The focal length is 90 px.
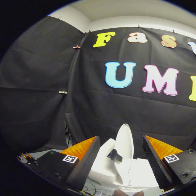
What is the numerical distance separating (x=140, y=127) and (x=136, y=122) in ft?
0.272

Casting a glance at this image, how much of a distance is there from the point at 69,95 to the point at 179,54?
1.476 metres

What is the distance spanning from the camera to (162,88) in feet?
2.219

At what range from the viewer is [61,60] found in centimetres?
95.4

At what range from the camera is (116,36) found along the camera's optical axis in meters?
0.877

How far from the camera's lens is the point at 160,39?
0.615 metres

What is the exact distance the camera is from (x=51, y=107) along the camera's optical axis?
96.1 centimetres

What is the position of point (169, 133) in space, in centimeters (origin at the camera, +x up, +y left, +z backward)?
(-45.5, -73.6, -63.8)

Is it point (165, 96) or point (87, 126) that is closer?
point (165, 96)

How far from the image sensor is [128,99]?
0.851m

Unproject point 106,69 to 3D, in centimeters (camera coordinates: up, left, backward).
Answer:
(37.8, -7.6, -95.2)

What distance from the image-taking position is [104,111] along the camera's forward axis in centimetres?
98.7

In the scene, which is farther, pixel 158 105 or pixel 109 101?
pixel 109 101

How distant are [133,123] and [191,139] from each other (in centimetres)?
85.7

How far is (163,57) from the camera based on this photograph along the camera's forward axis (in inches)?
25.03

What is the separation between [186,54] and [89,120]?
1547mm

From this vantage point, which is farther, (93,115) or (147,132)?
(93,115)
